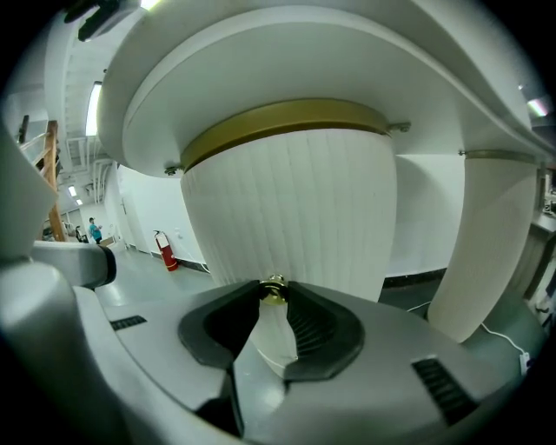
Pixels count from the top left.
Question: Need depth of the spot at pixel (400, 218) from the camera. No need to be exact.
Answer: Approx. 493 mm

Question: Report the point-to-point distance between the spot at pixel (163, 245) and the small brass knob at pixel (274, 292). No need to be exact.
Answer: Approx. 1566 mm

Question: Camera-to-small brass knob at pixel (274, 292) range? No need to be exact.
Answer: Approx. 96 mm

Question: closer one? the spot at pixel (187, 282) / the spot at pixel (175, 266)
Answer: The spot at pixel (187, 282)

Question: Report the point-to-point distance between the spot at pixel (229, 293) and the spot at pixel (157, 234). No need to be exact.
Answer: Approx. 1569 mm

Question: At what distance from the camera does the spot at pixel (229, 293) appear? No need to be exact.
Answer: Approx. 76 mm

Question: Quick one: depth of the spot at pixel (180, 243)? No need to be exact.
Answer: Approx. 1127 mm

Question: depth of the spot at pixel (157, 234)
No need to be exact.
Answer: Approx. 1070 mm

